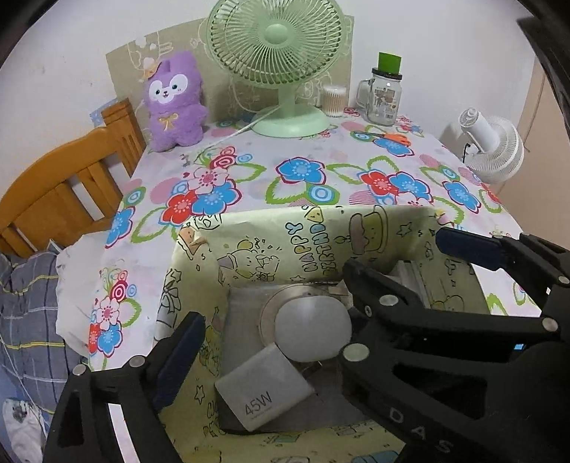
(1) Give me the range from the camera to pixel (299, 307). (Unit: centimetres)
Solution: about 15.4 cm
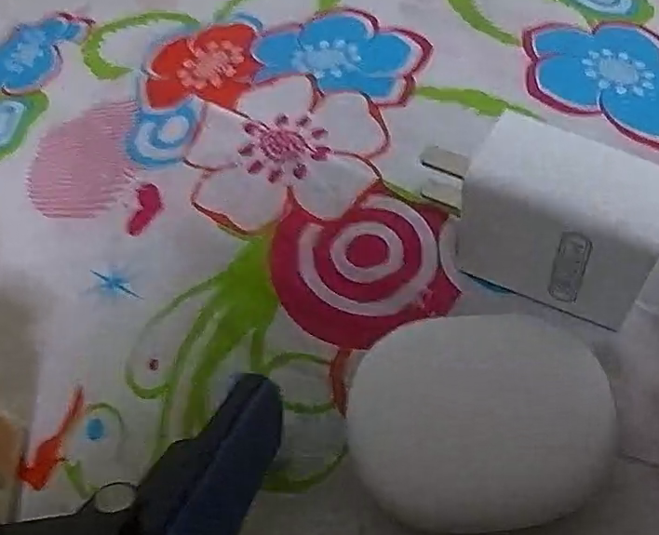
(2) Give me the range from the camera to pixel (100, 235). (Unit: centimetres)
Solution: about 17.2 cm
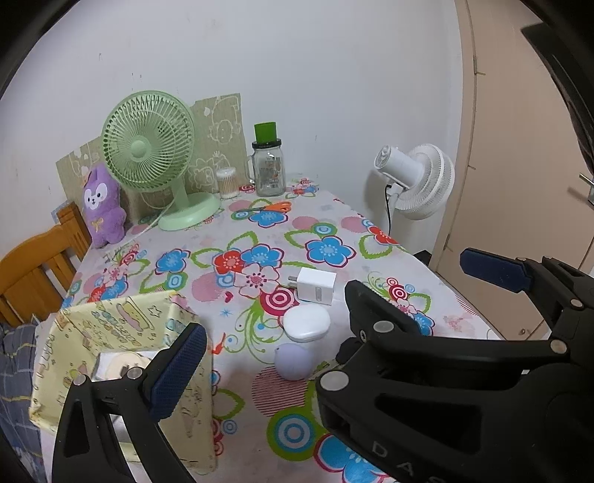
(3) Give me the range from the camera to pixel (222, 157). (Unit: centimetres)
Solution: about 58.1 cm
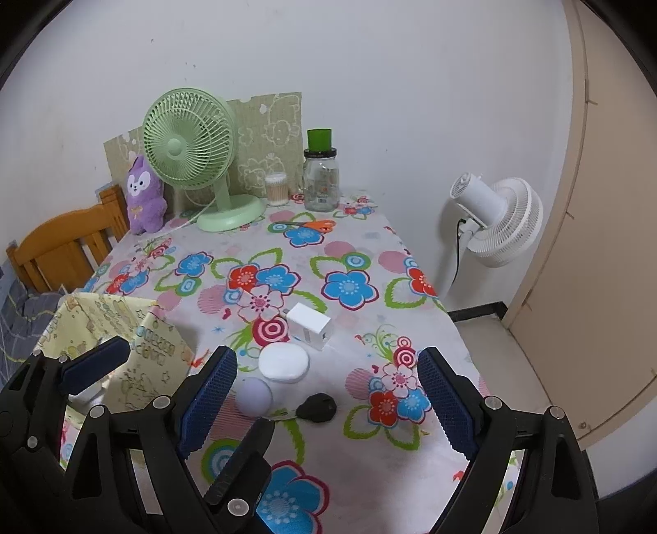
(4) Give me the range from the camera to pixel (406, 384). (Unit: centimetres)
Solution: about 24.4 cm
